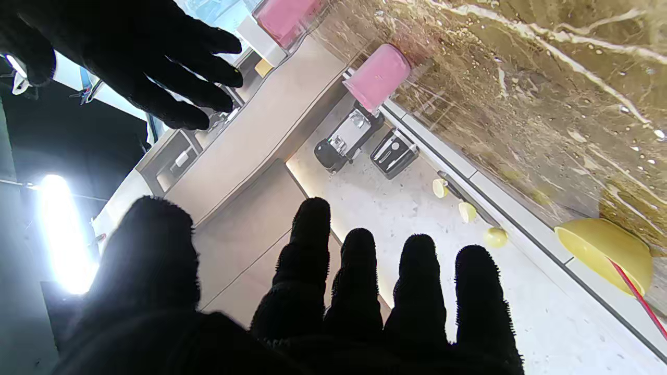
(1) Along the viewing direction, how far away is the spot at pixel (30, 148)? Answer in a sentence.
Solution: It's about 90.4 in away.
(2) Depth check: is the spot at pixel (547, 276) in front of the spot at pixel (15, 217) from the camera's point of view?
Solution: yes
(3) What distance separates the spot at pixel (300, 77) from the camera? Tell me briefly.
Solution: Depth: 35.9 in.
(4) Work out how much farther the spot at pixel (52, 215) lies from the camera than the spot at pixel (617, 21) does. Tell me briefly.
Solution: 74.3 in behind.
